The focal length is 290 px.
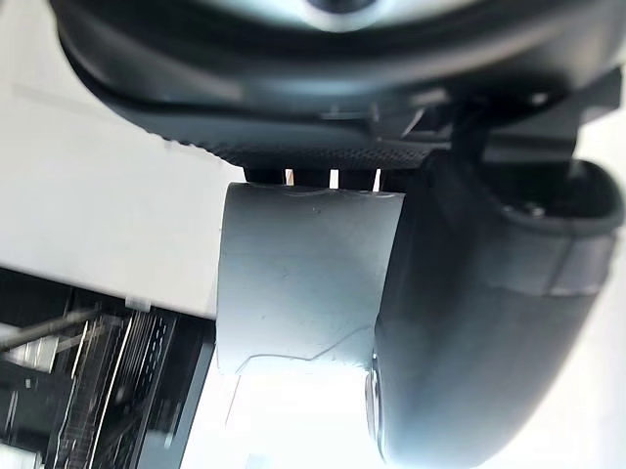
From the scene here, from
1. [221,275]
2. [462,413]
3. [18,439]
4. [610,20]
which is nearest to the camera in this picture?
[610,20]

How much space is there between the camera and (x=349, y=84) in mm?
43

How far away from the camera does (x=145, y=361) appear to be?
720mm

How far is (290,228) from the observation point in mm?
95

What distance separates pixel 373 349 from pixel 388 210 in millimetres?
47

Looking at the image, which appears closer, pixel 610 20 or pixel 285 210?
pixel 610 20

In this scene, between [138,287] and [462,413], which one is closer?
[462,413]

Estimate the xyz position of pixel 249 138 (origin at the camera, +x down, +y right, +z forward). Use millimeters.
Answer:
(-23, -16, 60)

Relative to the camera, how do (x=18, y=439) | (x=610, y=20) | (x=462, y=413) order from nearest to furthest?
(x=610, y=20) → (x=462, y=413) → (x=18, y=439)

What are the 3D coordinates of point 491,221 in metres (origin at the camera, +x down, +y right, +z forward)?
(-0.004, 0.024, 0.043)

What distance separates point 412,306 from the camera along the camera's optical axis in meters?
0.062

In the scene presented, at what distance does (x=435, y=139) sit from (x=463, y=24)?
2.6cm

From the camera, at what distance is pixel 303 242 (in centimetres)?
9.4

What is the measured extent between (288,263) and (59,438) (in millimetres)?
568

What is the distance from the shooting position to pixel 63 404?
402 mm

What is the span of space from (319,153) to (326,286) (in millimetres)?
41

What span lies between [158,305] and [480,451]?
797 mm

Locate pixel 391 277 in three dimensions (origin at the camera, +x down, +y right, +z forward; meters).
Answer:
(0.007, 0.016, 0.072)

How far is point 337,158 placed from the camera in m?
0.085

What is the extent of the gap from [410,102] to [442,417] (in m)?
0.062

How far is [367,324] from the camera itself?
0.095 meters

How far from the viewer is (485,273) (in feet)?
0.149

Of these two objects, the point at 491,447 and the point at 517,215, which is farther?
the point at 491,447
